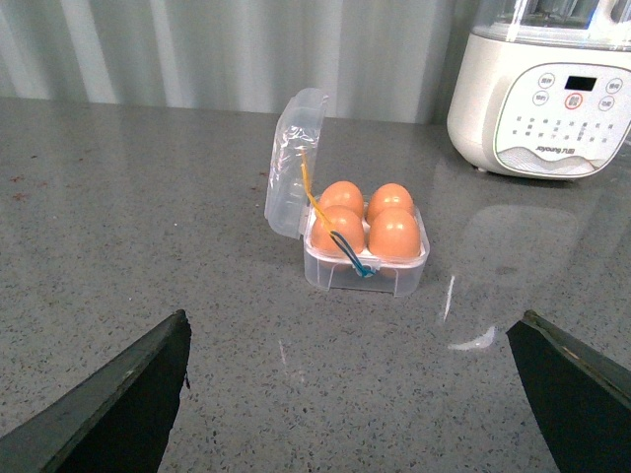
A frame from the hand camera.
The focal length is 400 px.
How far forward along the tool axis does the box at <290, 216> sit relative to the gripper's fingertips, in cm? 18.9 cm more.
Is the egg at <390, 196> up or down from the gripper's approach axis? Go down.
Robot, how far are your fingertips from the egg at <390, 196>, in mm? Around 249 mm to the egg at <390, 196>.
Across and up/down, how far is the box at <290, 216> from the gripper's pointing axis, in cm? The gripper should go 2.7 cm left and 6.2 cm down.
